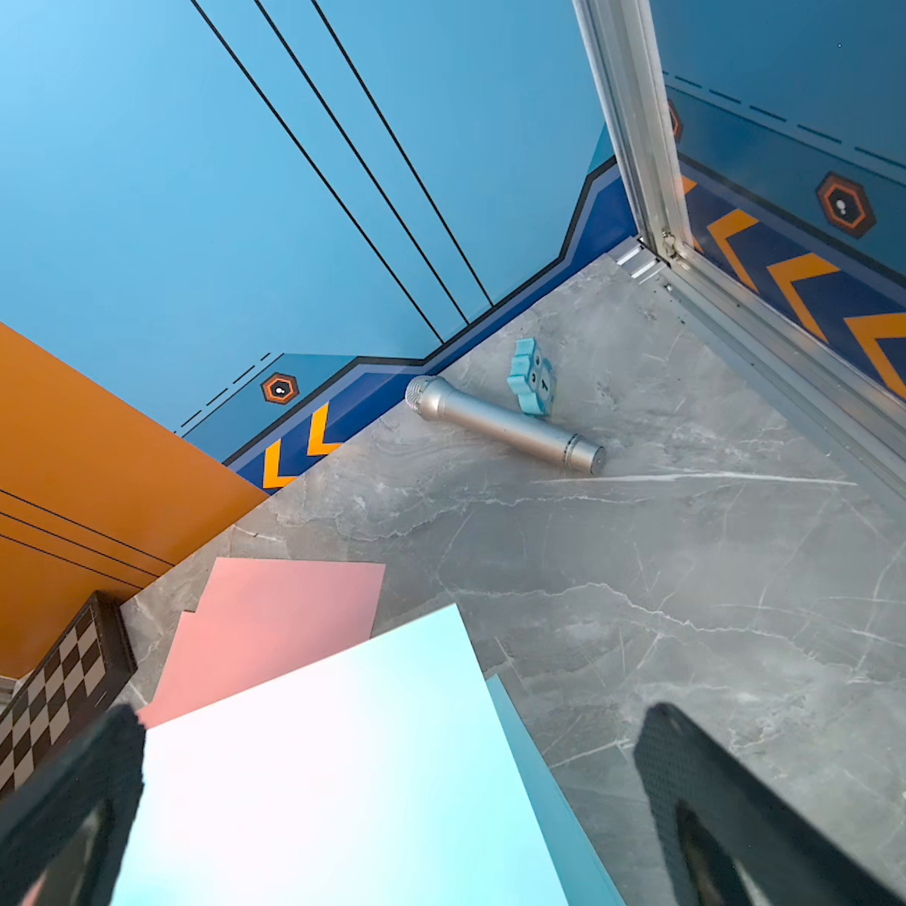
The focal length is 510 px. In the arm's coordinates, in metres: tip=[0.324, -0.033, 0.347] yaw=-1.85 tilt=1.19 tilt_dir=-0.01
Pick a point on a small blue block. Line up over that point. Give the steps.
Small blue block: pixel (530, 375)
Going straight down, the gripper lands at: (689, 821)
Error right in the image ≈ -0.027 m
Error up in the image ≈ 0.322 m
Image right, in the arm's axes = (cos(yaw), sin(yaw)) = (cos(-1.85), sin(-1.85)) = (-0.276, -0.961)
Image up, in the arm's axes = (-sin(yaw), cos(yaw)) = (0.961, -0.276)
Move = error right × image right + error up × image up = -0.027 × (-0.276, -0.961) + 0.322 × (0.961, -0.276) = (0.317, -0.063) m
Target = tip + move = (0.324, -0.033) + (0.317, -0.063) = (0.641, -0.096) m
Distance to move = √(0.317² + (-0.063)²) = 0.323 m
Lined up before moving (within 0.02 m)? 0.323 ≥ 0.02, so no
